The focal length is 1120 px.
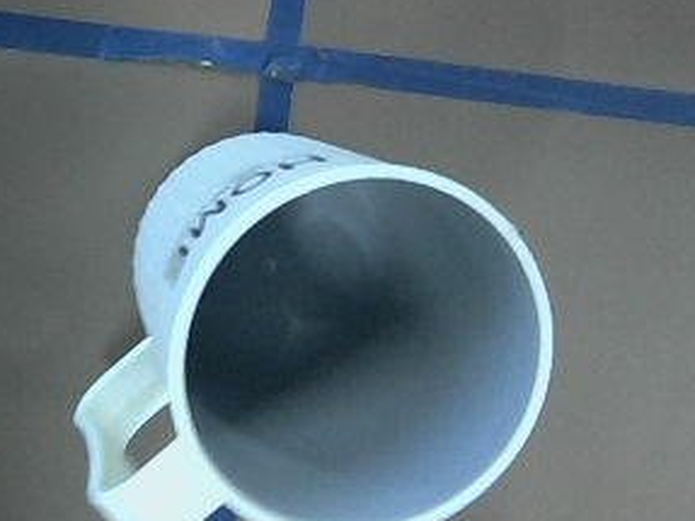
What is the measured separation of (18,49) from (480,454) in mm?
183

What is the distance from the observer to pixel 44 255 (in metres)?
0.342

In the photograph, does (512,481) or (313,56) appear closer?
(313,56)

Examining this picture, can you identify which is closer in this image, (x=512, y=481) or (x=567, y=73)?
(x=567, y=73)

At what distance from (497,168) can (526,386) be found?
0.463ft

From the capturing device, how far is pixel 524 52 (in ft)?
1.215

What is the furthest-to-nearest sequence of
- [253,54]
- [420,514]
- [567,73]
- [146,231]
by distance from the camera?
1. [567,73]
2. [253,54]
3. [146,231]
4. [420,514]

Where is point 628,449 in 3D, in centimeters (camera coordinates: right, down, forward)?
(9.6, 6.5, 40.9)

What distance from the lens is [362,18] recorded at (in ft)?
1.161

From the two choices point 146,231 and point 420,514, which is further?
point 146,231

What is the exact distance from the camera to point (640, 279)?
39.8cm

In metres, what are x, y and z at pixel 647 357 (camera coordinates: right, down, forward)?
(0.102, 0.033, 0.403)

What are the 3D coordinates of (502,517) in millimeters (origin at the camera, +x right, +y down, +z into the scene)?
(52, 88, 403)

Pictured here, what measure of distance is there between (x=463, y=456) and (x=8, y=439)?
0.166 m

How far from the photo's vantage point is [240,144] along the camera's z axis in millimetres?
328

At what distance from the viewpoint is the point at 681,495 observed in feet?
1.379

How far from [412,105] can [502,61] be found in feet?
0.108

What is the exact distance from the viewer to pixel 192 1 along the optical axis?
0.339 metres

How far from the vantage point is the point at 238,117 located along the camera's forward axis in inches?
13.81

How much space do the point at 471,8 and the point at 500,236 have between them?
127 mm

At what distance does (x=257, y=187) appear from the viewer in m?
0.251

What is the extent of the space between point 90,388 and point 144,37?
0.107m

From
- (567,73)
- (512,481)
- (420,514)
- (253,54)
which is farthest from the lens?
(512,481)
